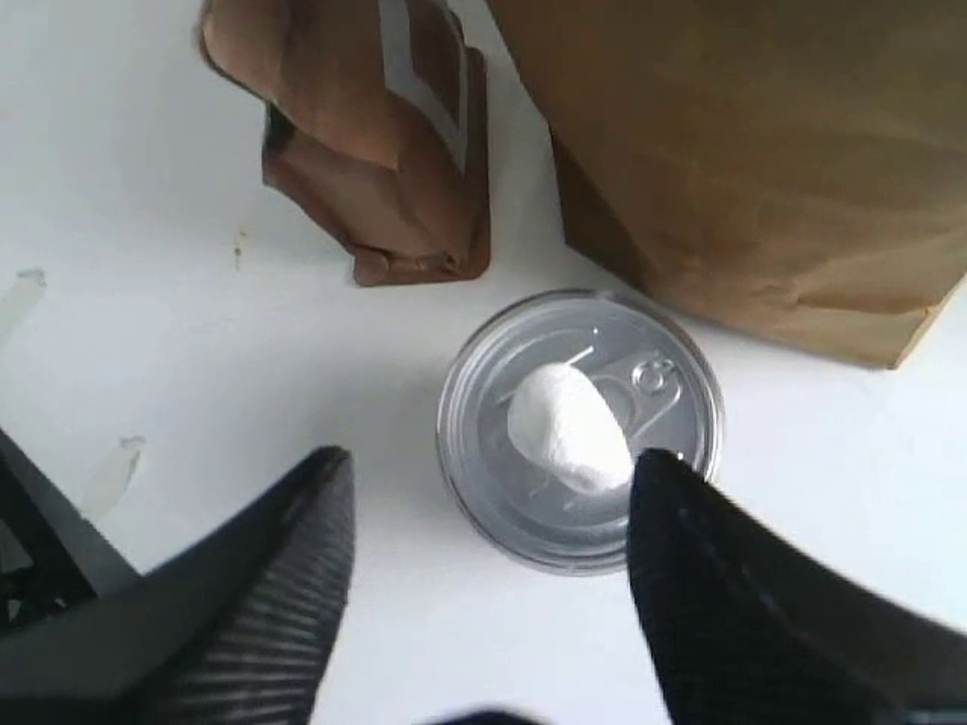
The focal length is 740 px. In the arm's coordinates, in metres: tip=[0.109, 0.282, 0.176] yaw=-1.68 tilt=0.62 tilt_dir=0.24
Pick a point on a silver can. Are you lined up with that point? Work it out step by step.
Silver can: pixel (493, 396)
Spot straight below the gripper: (550, 525)
Error right in the picture ≈ -0.016 m
Error up in the picture ≈ 0.033 m
Picture right, in the arm's axes = (cos(yaw), sin(yaw)) = (cos(-1.68), sin(-1.68)) = (-0.109, -0.994)
Picture up, in the arm's axes = (-sin(yaw), cos(yaw)) = (0.994, -0.109)
Move = error right × picture right + error up × picture up = -0.016 × (-0.109, -0.994) + 0.033 × (0.994, -0.109) = (0.035, 0.012) m
Goal = tip + move = (0.109, 0.282) + (0.035, 0.012) = (0.144, 0.294) m
Distance to move = √(0.035² + 0.012²) = 0.037 m
Lined up (within 0.02 m)? 0.037 ≥ 0.02, so no
